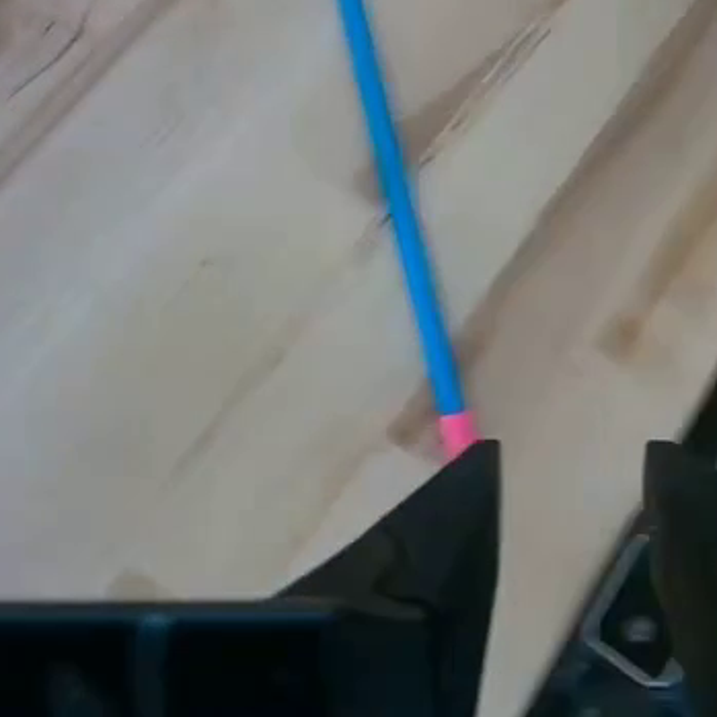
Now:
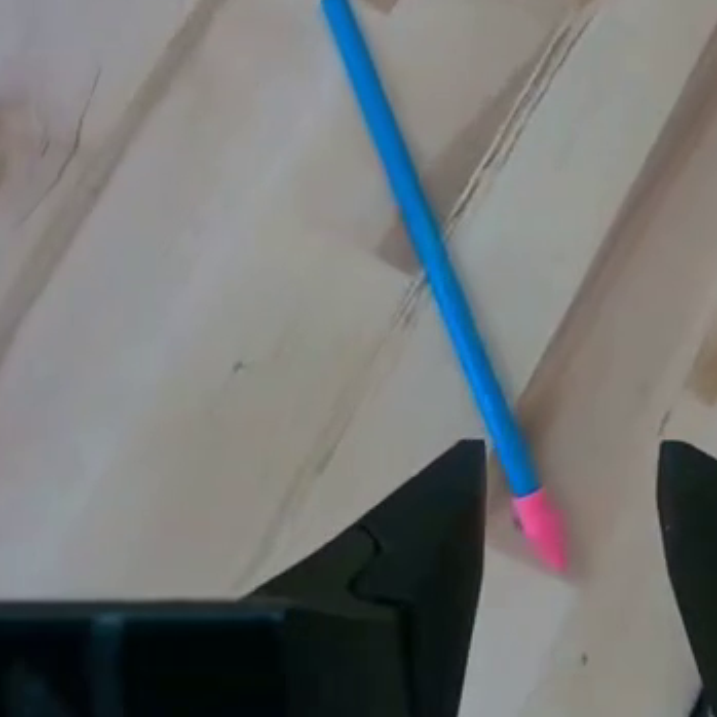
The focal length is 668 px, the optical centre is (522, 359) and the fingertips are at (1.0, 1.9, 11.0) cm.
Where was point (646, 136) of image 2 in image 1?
[585, 134]
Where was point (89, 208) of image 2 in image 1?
[85, 90]
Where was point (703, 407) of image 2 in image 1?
[610, 364]
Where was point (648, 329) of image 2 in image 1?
[571, 292]
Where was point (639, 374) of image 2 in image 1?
[560, 329]
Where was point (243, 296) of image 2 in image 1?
[220, 202]
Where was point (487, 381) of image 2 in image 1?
[431, 313]
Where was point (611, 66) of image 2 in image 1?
[566, 68]
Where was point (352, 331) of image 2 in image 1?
[317, 249]
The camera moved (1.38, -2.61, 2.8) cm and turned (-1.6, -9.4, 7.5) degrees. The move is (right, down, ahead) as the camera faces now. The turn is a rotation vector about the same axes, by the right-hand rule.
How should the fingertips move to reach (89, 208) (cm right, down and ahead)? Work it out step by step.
Same point in image 1: (85, 90)
Lens distortion: small
Without the rotation = (85, 90) rotated by (1.6, 9.4, -7.5) degrees = (195, 141)
Shift in x = 195 − 89 = 106 px
Pixels from centre = 195 − 522 = -327 px
Depth = (focal length × move right − pixels from centre × move ahead) / shift = (668 × 1.38 − (-327) × 2.8) / 106 = (921.84 − (-915.6)) / 106 = 1837.44 / 106 = 17.3 cm
Right of the camera = (x − centre x) × depth / focal length = (89 − 522) × 17.3 / 668 = -11.2 cm
Down from the camera = (y − centre y) × depth / focal length = (208 − 359) × 17.3 / 668 = -3.9 cm
Offset = (right, down, depth) − fingertips = (-11.2, -3.9, 17.3) − (1.0, 1.9, 11.0) = (-12.2, -5.8, 6.3) cm
Between the fingers? no
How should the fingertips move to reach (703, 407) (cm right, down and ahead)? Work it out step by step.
Same point in image 1: (610, 364)
Lens distortion: small
Without the rotation = (610, 364) rotated by (1.6, 9.4, -7.5) degrees = (723, 326)
Shift in y = 326 − 407 = -81 px
Pixels from centre = 326 − 359 = -33 px
Depth = (focal length × move down − pixels from centre × move ahead) / shift = (668 × (-2.61) − (-33) × 2.8) / (-81) = (-1743.48 − (-92.4)) / (-81) = -1651.08 / (-81) = 20.4 cm
Right of the camera = (x − centre x) × depth / focal length = (703 − 522) × 20.4 / 668 = 5.5 cm
Down from the camera = (y − centre y) × depth / focal length = (407 − 359) × 20.4 / 668 = 1.5 cm
Offset = (right, down, depth) − fingertips = (5.5, 1.5, 20.4) − (1.0, 1.9, 11.0) = (4.5, -0.4, 9.4) cm
Between the fingers? no
